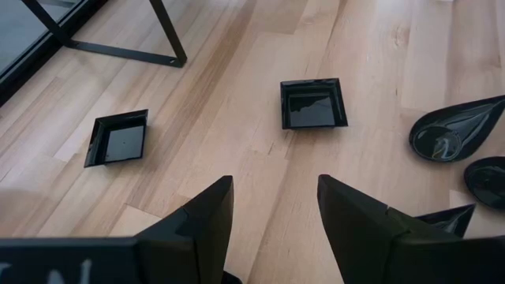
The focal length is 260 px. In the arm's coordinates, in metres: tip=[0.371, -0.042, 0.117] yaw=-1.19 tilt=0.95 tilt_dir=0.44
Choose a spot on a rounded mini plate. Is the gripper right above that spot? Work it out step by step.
Rounded mini plate: pixel (484, 172)
Spot straight below the gripper: (280, 250)
Offset right in the image ≈ 0.173 m
Offset up in the image ≈ 0.053 m
Image right, in the arm's axes = (cos(yaw), sin(yaw)) = (cos(-1.19), sin(-1.19)) = (0.372, -0.928)
Image up, in the arm's axes = (-sin(yaw), cos(yaw)) = (0.928, 0.372)
Move = offset right * image right + offset up * image up = 0.173 * (0.372, -0.928) + 0.053 * (0.928, 0.372) = (0.114, -0.141) m
Target = tip + move = (0.371, -0.042) + (0.114, -0.141) = (0.485, -0.183) m
Length of the move = sqrt(0.114^2 + (-0.141)^2) = 0.181 m
Lined up (within 0.02 m)? 0.181 >= 0.02, so no
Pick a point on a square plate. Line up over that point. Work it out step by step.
Square plate: pixel (116, 143)
Spot straight below the gripper: (280, 250)
Offset right in the image ≈ -0.175 m
Offset up in the image ≈ 0.113 m
Image right, in the arm's axes = (cos(yaw), sin(yaw)) = (cos(-1.19), sin(-1.19)) = (0.372, -0.928)
Image up, in the arm's axes = (-sin(yaw), cos(yaw)) = (0.928, 0.372)
Move = offset right * image right + offset up * image up = -0.175 * (0.372, -0.928) + 0.113 * (0.928, 0.372) = (0.040, 0.204) m
Target = tip + move = (0.371, -0.042) + (0.040, 0.204) = (0.411, 0.162) m
Length of the move = sqrt(0.040^2 + 0.204^2) = 0.208 m
Lined up before the move (within 0.02 m)? 0.208 >= 0.02, so no
